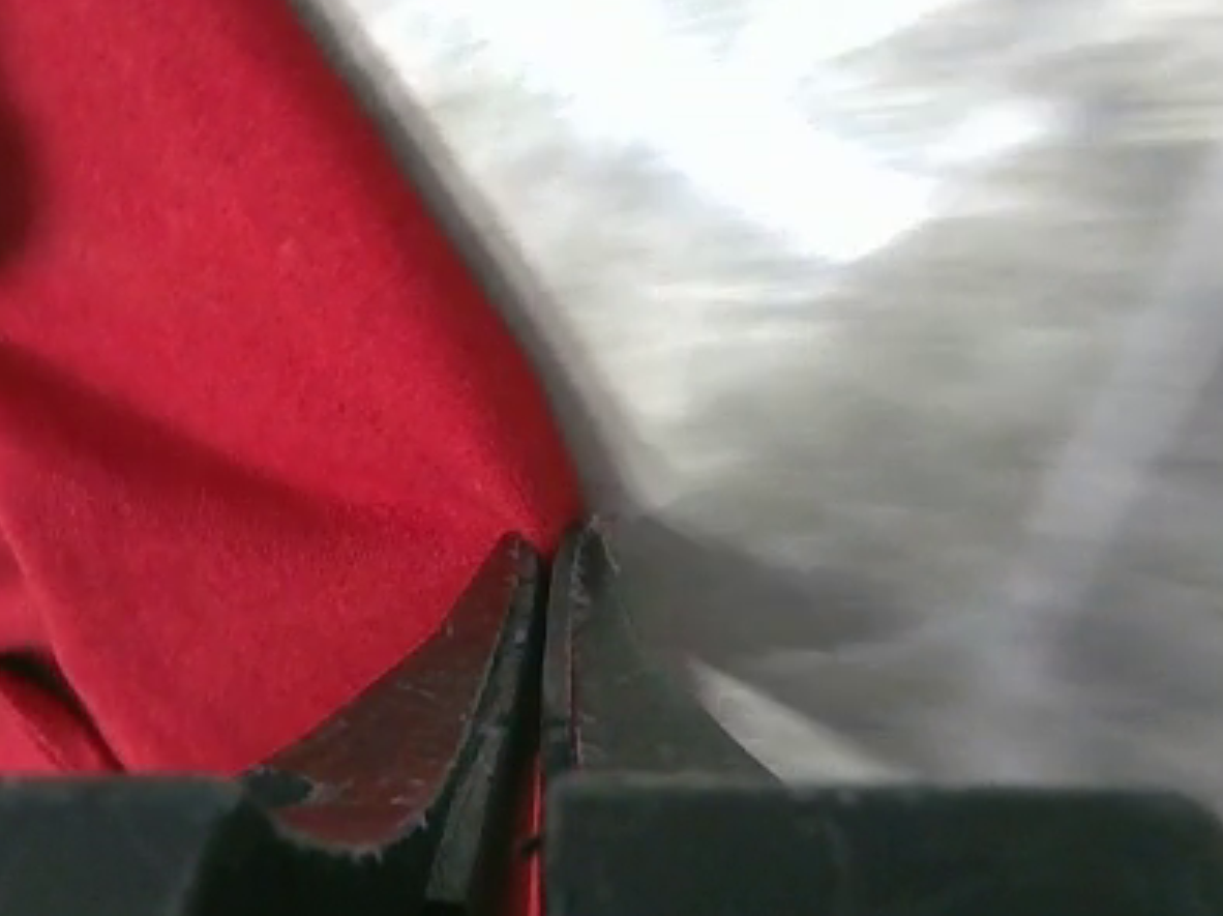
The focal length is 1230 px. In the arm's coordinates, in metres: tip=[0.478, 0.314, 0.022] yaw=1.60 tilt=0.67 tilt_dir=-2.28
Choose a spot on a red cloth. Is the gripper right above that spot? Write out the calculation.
Red cloth: at (35, 346)
Going straight down, the gripper lands at: (552, 561)
Offset right in the image ~ -0.084 m
Offset up in the image ~ 0.014 m
Image right, in the arm's axes = (cos(yaw), sin(yaw)) = (cos(1.60), sin(1.60)) = (-0.029, 1.000)
Image up, in the arm's axes = (-sin(yaw), cos(yaw)) = (-1.000, -0.029)
Move = offset right * image right + offset up * image up = -0.084 * (-0.029, 1.000) + 0.014 * (-1.000, -0.029) = (-0.012, -0.084) m
New position = tip + move = (0.478, 0.314) + (-0.012, -0.084) = (0.466, 0.230) m
Length of the move = sqrt((-0.012)**2 + (-0.084)**2) = 0.085 m
Lined up (within 0.02 m)? 0.085 >= 0.02, so no
